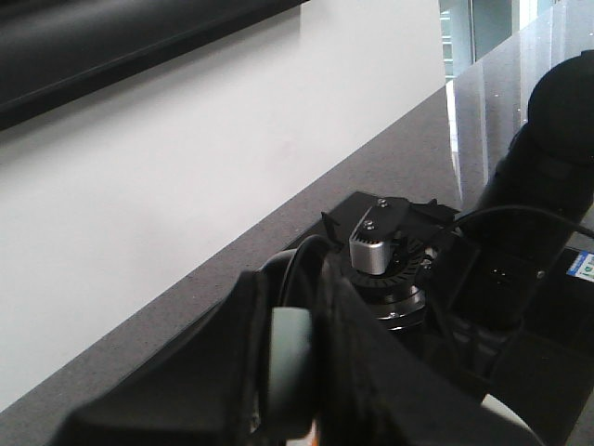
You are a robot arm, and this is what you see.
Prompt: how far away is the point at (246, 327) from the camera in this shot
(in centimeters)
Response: Approximately 9.2 cm.

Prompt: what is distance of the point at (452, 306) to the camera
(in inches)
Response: Looks like 11.6 in.

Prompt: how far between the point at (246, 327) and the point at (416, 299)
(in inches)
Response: About 18.0 in apart.

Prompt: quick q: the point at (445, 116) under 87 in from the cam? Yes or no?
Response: yes

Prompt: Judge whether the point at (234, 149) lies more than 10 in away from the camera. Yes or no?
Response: yes

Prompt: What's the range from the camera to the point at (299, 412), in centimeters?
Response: That's 10.0 cm.

